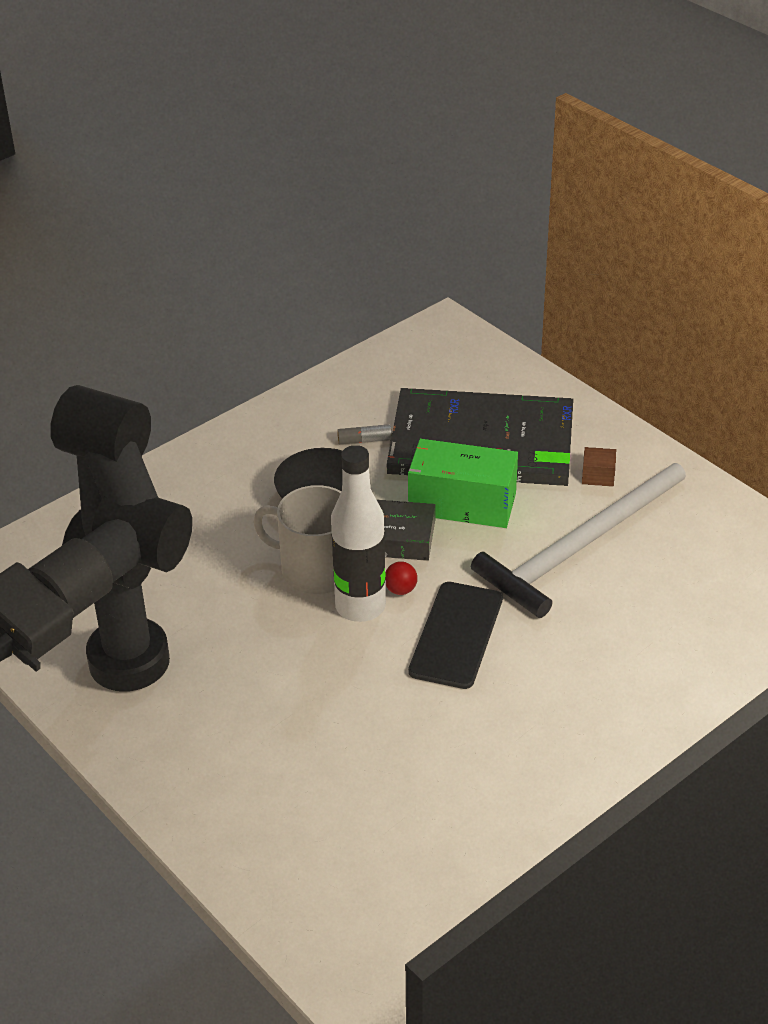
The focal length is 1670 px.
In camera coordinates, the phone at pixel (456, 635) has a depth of 193 cm.
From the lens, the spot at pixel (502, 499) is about 205 cm away.
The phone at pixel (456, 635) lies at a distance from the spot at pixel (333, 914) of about 40 cm.
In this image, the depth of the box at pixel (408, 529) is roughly 204 cm.
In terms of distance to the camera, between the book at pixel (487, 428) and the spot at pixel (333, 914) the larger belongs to the book at pixel (487, 428).
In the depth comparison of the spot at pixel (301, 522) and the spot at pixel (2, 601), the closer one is the spot at pixel (2, 601).
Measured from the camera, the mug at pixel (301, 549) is 195 cm away.
